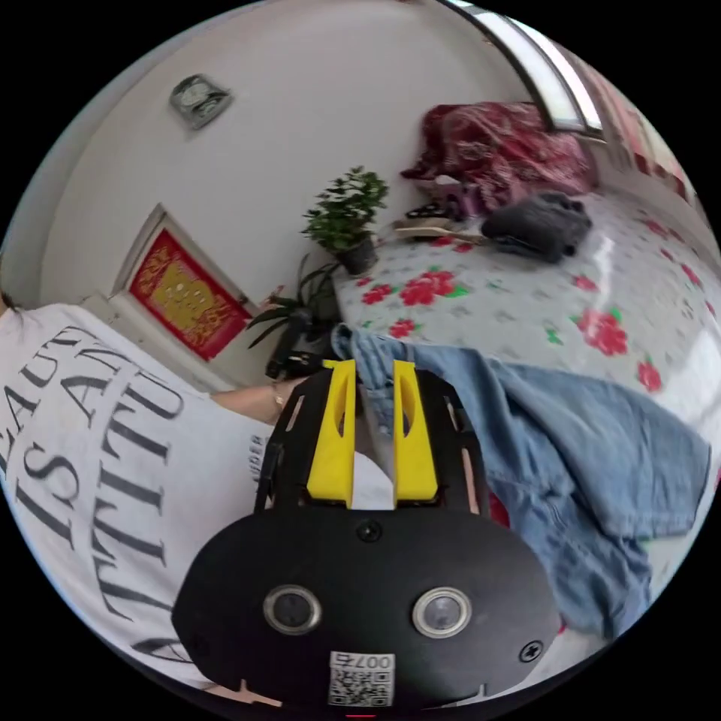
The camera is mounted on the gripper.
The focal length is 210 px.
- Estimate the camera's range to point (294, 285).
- 123.8 cm
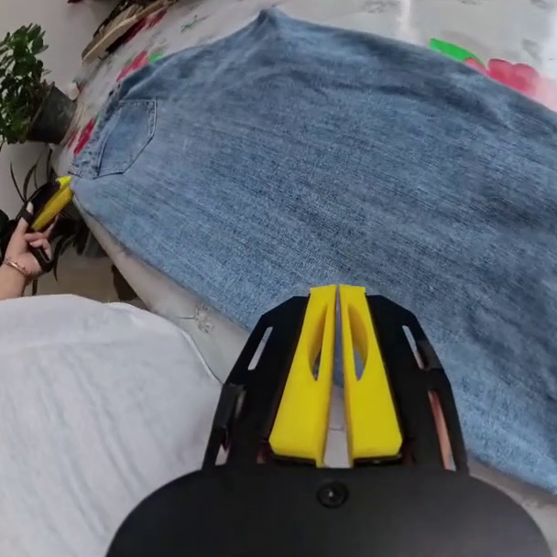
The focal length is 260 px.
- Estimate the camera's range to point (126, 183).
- 34.4 cm
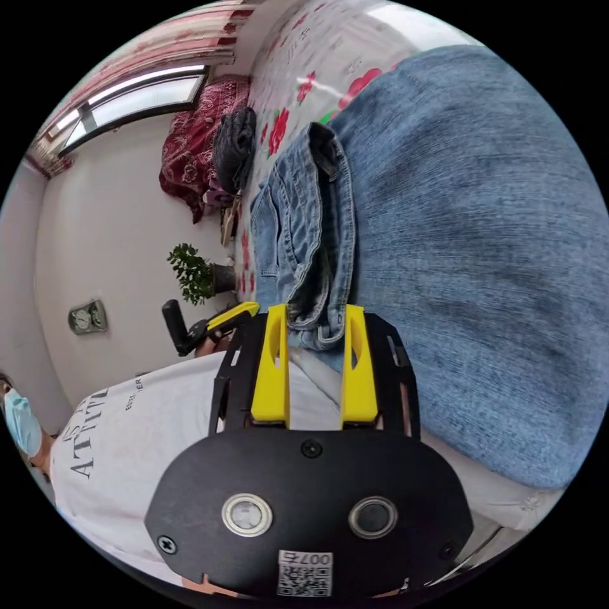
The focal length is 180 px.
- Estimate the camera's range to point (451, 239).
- 7.9 cm
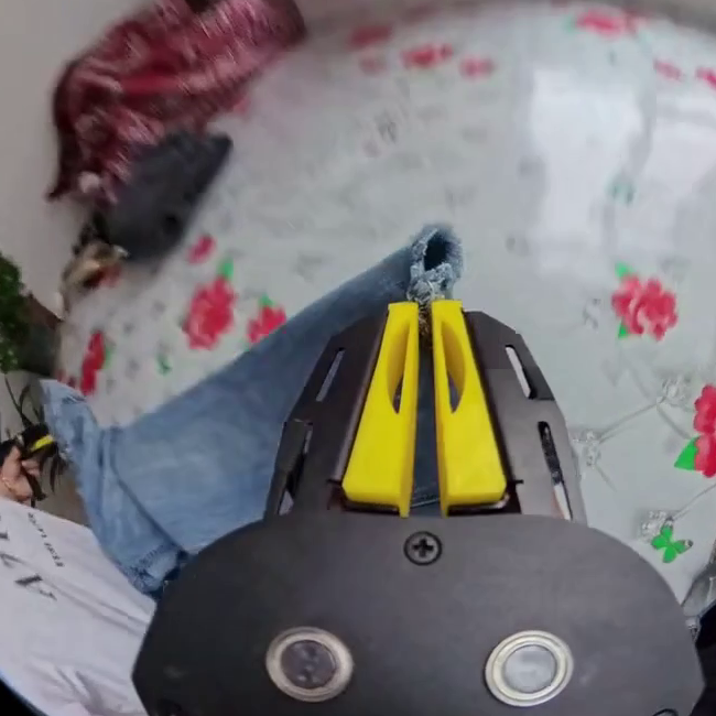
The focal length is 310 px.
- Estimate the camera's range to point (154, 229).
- 60.1 cm
